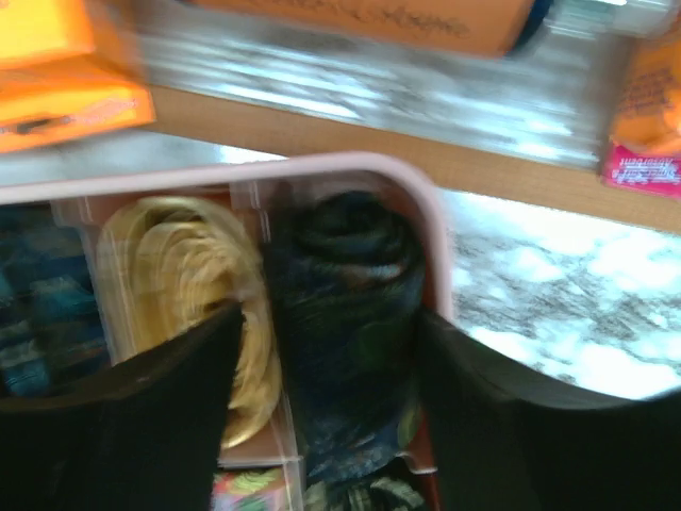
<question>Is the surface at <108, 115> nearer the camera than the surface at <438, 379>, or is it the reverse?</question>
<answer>the surface at <438, 379></answer>
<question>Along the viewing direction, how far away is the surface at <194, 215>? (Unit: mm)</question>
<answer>approximately 149 millimeters</answer>
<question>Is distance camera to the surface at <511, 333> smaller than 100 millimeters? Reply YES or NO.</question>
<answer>NO</answer>
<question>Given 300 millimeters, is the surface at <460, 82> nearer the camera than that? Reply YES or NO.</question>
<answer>YES</answer>
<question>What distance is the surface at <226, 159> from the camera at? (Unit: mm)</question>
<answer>approximately 208 millimeters</answer>
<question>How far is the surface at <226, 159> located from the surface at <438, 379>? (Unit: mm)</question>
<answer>approximately 153 millimeters</answer>
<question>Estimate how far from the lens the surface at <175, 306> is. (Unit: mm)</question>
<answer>approximately 167 millimeters</answer>
